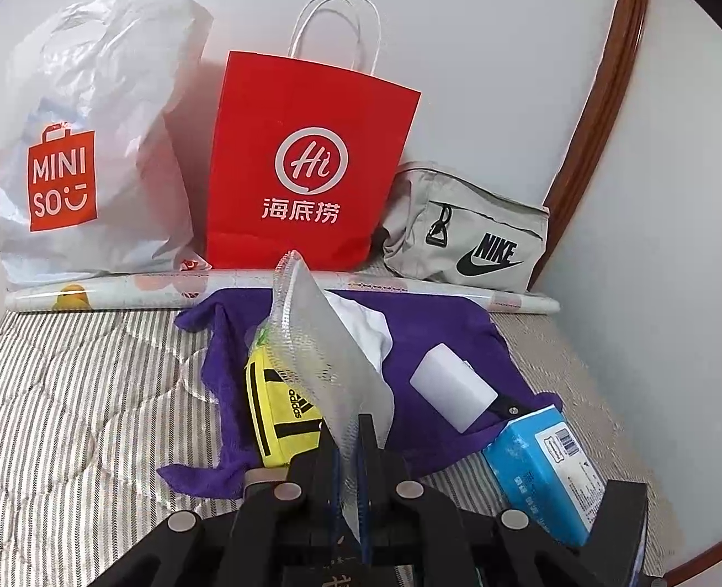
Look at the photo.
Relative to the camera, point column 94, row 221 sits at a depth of twenty-five centimetres.
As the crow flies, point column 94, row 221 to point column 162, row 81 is fifteen centimetres.
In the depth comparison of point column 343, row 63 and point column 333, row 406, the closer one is point column 333, row 406.
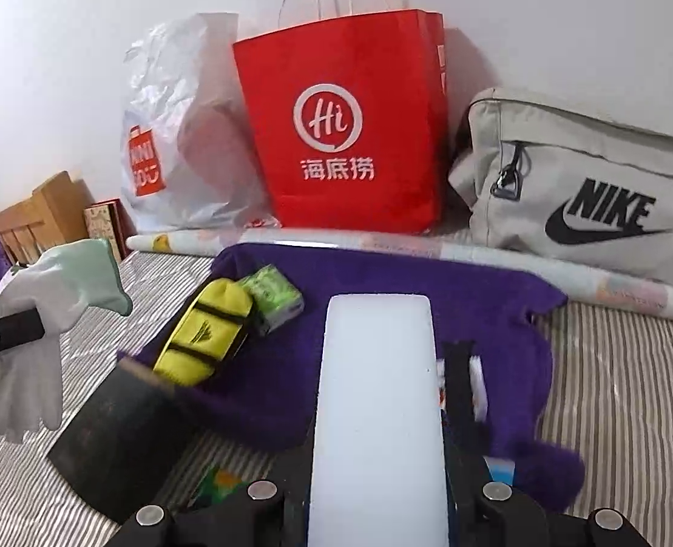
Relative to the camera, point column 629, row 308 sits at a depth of twenty-nine centimetres.
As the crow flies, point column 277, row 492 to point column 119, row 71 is eighty-four centimetres.
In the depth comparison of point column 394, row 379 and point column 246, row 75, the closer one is point column 394, row 379.
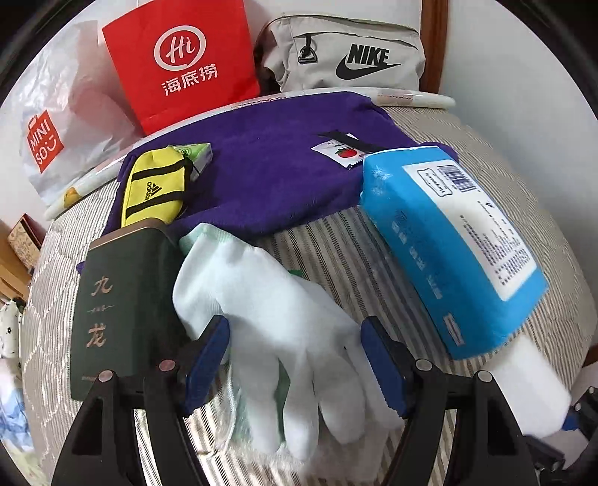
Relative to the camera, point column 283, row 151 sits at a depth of twenty-five centimetres.
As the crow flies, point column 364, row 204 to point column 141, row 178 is twenty-one centimetres.
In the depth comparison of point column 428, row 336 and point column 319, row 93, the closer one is point column 428, row 336.
